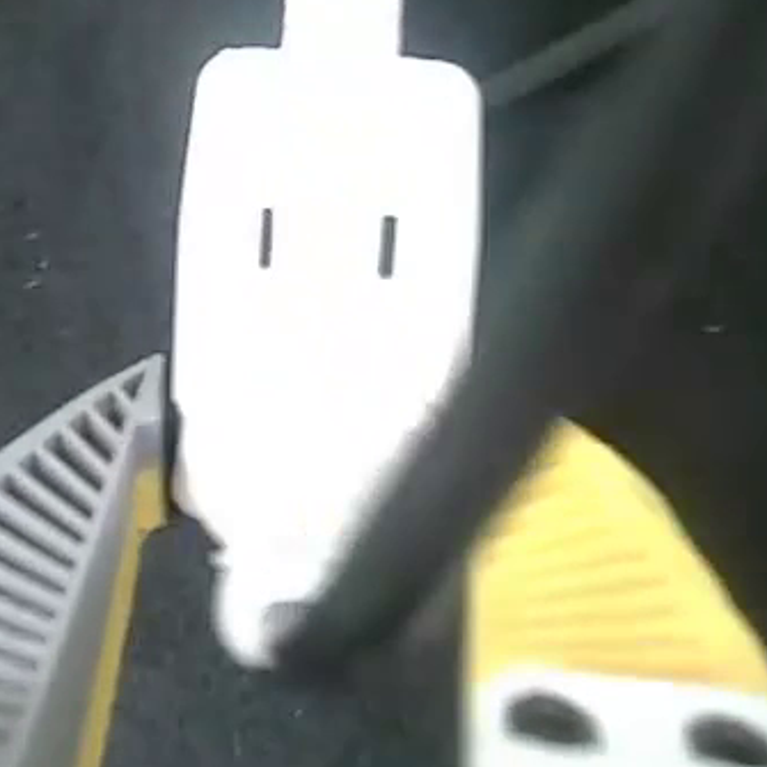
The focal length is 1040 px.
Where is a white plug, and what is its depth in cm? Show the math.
Pixel: (328, 218)
Edges: (177, 317), (470, 331)
Size in the image = √((470 − 177)² + (331 − 317)²) = 293 px
Real size ≈ 3.1 cm
Distance from the camera = focal length × real size / size in the image = 1040 × 3.1 / 293 = 11.0 cm
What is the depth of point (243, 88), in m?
0.115
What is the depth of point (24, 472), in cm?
10.5
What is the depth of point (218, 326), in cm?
11.2
